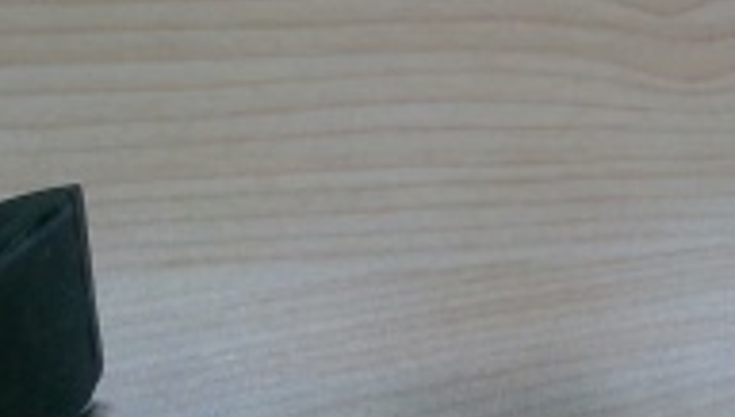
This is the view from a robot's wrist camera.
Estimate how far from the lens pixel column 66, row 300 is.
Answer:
0.084 m
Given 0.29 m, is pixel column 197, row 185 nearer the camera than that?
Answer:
yes
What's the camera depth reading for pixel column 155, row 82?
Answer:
0.177 m
